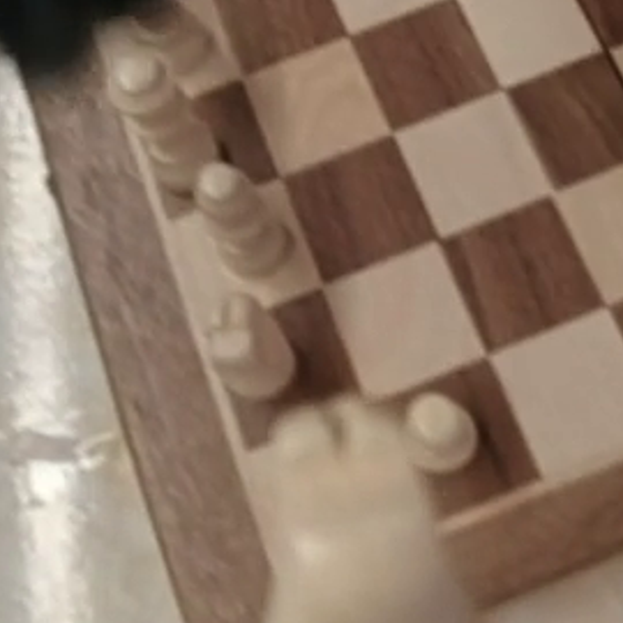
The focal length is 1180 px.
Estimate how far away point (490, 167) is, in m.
0.285
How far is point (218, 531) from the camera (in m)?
0.258
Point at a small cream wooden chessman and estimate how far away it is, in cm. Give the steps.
Pixel: (252, 241)
Opposite edges: (212, 239), (264, 200)
Apparent span = sqrt((264 - 212)^2 + (239 - 200)^2) = 65 px
Actual span: about 1.4 cm
Distance = focal length * actual span / apparent span = 1180 * 1.4 / 65 = 25.4 cm
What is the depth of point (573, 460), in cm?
25.6
